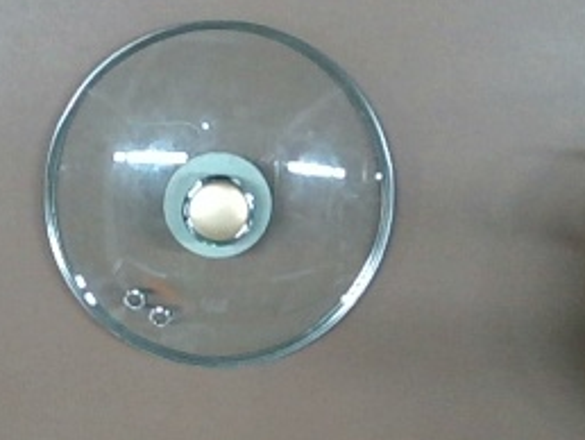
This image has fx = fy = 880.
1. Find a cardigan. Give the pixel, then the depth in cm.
not in view
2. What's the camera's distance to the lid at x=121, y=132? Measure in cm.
roughly 59.6 centimetres
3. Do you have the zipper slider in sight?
no
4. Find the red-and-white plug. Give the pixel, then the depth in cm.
not visible
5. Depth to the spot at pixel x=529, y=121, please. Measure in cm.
roughly 62.9 centimetres
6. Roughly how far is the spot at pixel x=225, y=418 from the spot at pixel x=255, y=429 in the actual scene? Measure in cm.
roughly 2.3 centimetres
